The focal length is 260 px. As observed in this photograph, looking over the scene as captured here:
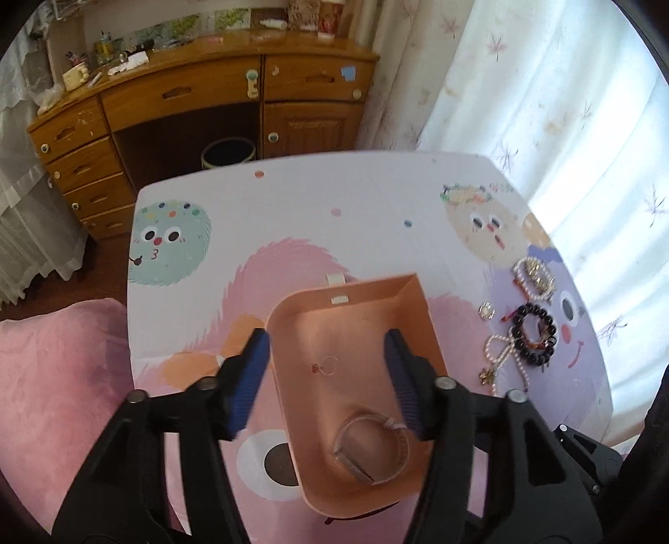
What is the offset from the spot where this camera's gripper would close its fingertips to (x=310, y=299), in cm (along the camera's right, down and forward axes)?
(-1.4, -0.6, 7.1)

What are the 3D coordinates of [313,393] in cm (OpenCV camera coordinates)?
(-1.2, 10.7, 19.1)

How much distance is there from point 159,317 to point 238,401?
0.598 ft

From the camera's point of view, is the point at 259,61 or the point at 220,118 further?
the point at 220,118

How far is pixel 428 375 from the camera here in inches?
3.13

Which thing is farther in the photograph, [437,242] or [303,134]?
[303,134]

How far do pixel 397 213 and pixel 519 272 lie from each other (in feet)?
0.66

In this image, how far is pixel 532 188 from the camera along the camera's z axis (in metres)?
0.38

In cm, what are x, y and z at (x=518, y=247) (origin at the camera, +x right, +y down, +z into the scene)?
(30.5, -2.5, 32.9)

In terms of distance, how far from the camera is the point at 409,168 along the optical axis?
1.216ft

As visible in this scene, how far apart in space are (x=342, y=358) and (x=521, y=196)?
19.59 inches

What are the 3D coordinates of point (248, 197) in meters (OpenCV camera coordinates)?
(-0.095, -0.078, 0.289)

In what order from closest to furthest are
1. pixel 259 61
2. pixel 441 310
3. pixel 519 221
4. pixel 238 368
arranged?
1. pixel 238 368
2. pixel 441 310
3. pixel 519 221
4. pixel 259 61

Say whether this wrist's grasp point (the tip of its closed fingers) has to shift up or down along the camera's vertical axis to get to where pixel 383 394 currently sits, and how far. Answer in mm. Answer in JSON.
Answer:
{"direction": "down", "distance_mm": 79}

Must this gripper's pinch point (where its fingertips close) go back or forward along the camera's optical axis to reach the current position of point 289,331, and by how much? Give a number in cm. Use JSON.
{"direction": "forward", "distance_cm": 8.1}

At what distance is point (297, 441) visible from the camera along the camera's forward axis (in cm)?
15.7

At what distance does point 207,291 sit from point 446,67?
60.3 cm

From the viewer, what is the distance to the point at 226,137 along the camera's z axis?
70.5 cm

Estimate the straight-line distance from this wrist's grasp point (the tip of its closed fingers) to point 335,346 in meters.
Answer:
0.09

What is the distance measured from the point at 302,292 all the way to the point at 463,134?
1.793 feet

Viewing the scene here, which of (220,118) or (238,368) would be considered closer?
(238,368)

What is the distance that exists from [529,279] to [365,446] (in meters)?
0.32

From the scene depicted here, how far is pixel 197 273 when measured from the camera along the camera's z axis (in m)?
0.23

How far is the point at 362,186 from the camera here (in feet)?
1.08

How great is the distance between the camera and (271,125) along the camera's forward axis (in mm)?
713

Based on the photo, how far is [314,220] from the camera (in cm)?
28.6

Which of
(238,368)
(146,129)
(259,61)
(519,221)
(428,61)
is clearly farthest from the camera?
(146,129)
